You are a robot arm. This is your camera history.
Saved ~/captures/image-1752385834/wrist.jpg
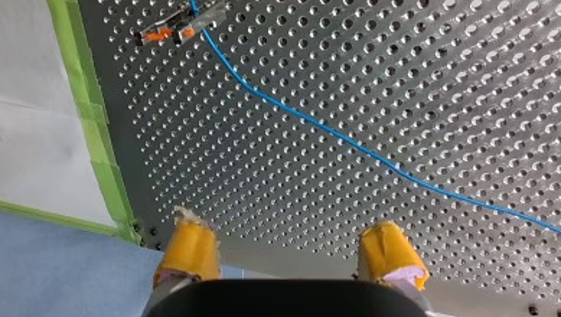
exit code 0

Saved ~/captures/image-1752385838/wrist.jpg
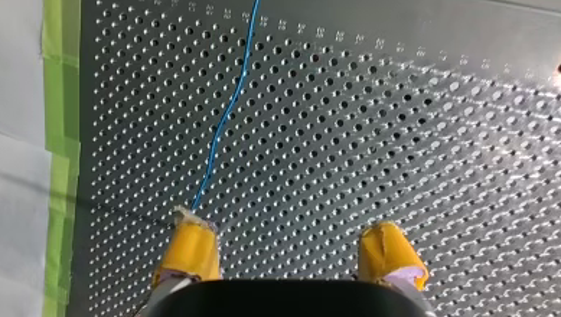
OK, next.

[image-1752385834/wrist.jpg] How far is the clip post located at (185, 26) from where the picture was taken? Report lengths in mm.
~249mm
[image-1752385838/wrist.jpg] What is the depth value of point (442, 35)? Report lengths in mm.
~412mm
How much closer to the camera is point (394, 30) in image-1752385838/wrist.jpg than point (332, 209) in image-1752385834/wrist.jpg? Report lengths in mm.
83mm
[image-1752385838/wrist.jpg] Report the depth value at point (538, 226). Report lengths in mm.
~444mm
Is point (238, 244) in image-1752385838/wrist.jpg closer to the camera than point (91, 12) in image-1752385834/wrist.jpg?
No
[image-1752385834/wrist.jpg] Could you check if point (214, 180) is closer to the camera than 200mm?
No
